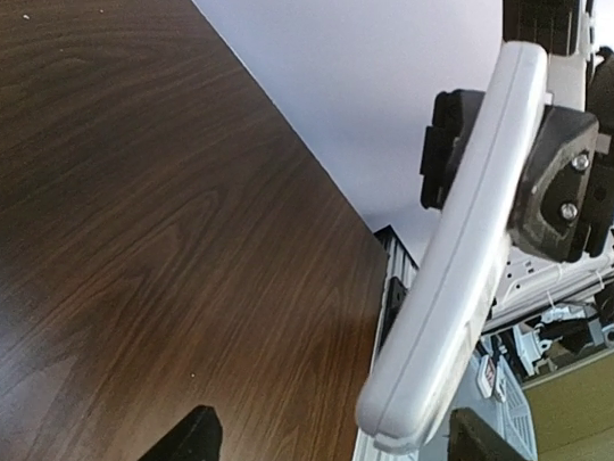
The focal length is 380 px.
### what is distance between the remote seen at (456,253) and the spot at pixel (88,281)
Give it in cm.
Approx. 23.7 cm.

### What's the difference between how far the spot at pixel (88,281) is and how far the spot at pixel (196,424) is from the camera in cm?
Approx. 14.9 cm.

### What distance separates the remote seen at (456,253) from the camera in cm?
Approx. 8.4 cm.

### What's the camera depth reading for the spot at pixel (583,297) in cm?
Approx. 63.9 cm.

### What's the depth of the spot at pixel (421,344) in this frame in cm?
Approx. 7.8 cm.

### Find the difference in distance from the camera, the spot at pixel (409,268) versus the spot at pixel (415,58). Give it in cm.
Approx. 16.6 cm.

